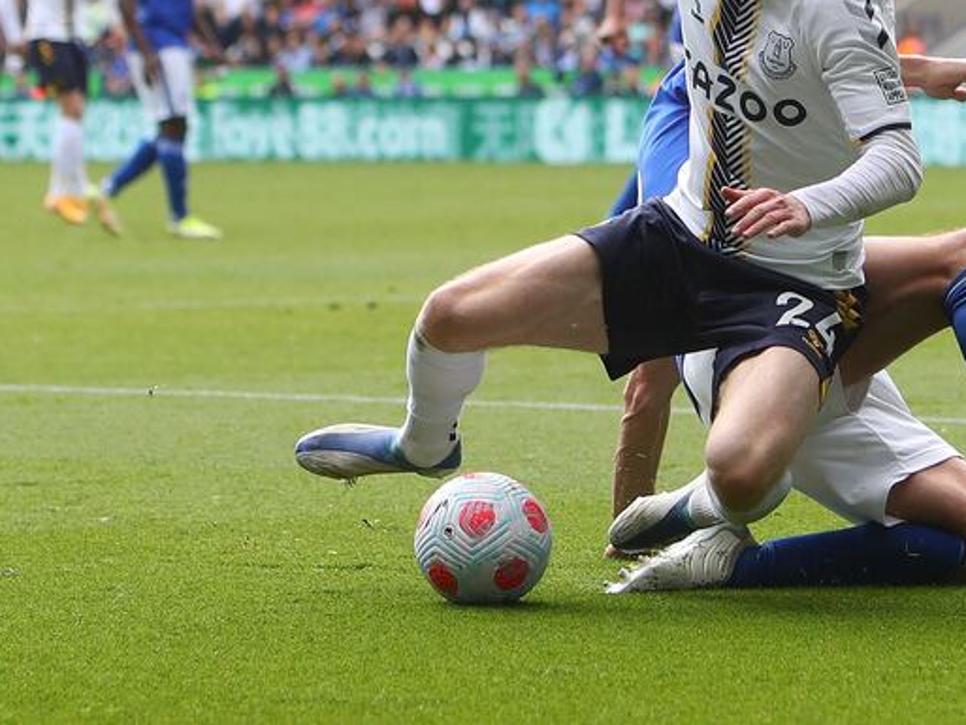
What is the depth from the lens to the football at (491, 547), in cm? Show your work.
Opposite edges: (413, 538), (552, 538)
True span across the view ≈ 29.9 cm
Span in pixels = 552 − 413 = 139 px
Focal length ≈ 5210 px
Depth = focal length × true span ÷ span in pixels = 5210 × 29.9 ÷ 139 = 1120.7 cm
